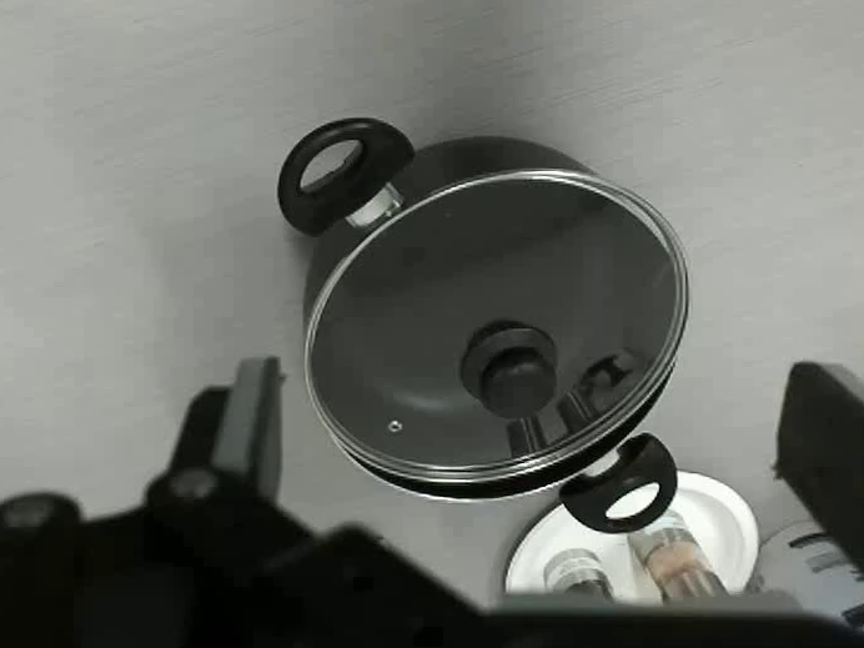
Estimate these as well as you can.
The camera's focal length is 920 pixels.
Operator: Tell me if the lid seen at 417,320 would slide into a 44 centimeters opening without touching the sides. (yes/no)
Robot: yes
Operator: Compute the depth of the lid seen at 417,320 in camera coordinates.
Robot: Maybe 57.5 centimeters.
